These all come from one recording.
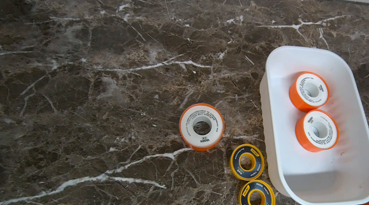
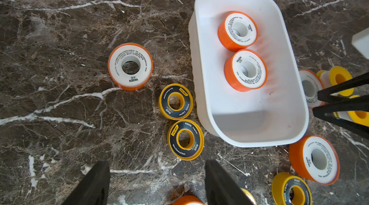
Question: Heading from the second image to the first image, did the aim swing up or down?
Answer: up

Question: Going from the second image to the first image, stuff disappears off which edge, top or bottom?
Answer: bottom

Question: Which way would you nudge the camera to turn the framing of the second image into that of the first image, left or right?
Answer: left

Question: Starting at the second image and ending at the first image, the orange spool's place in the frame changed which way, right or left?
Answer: right

